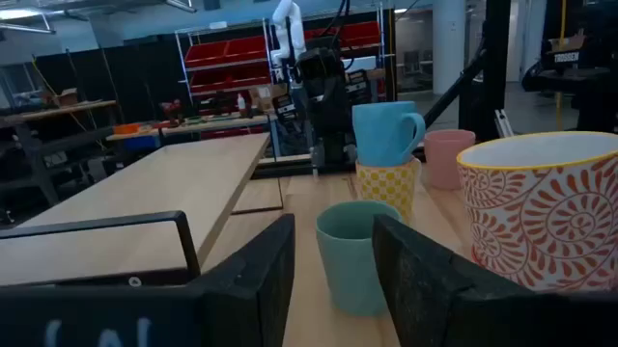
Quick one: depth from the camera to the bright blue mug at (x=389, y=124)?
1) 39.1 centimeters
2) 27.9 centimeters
1
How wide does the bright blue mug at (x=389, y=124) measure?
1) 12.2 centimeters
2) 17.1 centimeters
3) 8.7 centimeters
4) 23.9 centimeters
3
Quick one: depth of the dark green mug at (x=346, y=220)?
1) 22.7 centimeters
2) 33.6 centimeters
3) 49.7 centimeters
2
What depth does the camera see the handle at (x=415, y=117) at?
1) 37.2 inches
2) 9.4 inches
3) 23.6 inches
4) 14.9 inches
4
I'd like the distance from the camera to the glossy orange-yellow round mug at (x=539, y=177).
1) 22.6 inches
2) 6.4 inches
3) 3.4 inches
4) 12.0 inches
2
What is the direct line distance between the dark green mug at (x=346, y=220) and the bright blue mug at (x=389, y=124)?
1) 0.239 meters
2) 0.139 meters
2
